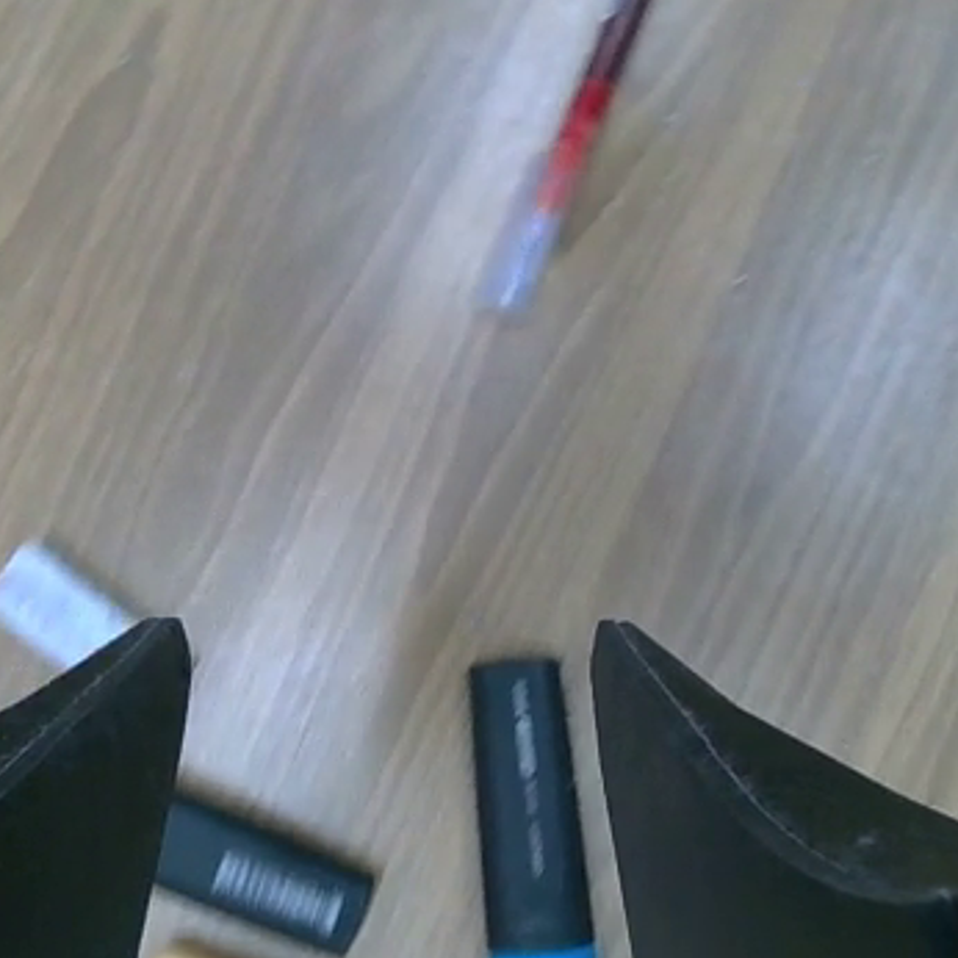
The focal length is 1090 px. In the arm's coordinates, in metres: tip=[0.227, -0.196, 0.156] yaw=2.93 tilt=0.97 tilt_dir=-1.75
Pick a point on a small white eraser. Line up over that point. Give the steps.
Small white eraser: pixel (34, 599)
Spot straight below the gripper: (434, 628)
Gap right in the picture: about -0.104 m
Gap up in the picture: about 0.007 m
Picture right, in the arm's axes = (cos(yaw), sin(yaw)) = (cos(2.93), sin(2.93)) = (-0.978, 0.210)
Picture up, in the arm's axes = (-sin(yaw), cos(yaw)) = (-0.210, -0.978)
Move = gap right * picture right + gap up * picture up = -0.104 * (-0.978, 0.210) + 0.007 * (-0.210, -0.978) = (0.100, -0.029) m
Goal = tip + move = (0.227, -0.196) + (0.100, -0.029) = (0.327, -0.225) m
Distance to move = sqrt(0.100^2 + (-0.029)^2) = 0.104 m
Lined up already (within 0.02 m)? 0.104 >= 0.02, so no
